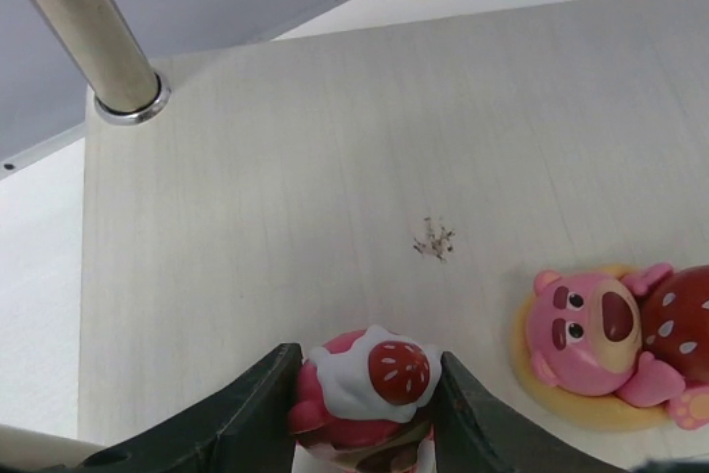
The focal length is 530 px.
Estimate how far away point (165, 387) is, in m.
0.178
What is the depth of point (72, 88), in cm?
28.9
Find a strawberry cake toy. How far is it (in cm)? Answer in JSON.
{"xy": [361, 412], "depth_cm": 11.6}
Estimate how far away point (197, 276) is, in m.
0.192
